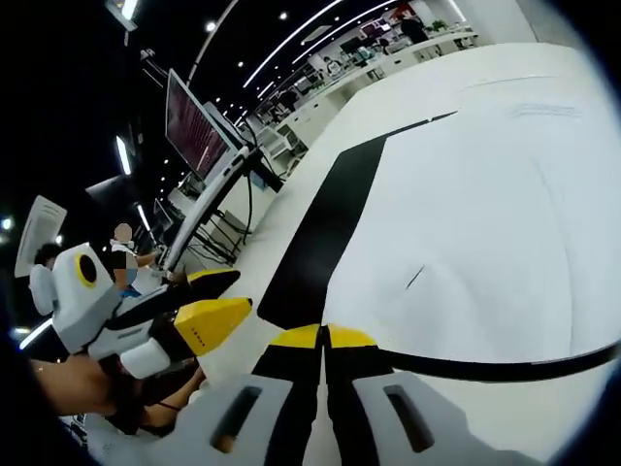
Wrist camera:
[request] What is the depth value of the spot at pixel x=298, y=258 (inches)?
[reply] The depth is 9.6 in.
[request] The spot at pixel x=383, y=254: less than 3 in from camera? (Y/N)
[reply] N.
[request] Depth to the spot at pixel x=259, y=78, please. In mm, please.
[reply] It's roughly 4202 mm from the lens.
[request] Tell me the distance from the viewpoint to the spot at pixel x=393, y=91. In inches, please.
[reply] Its depth is about 17.9 in.
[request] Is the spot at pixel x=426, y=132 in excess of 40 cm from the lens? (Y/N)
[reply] N.
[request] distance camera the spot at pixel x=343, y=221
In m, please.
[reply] Its depth is about 0.227 m.
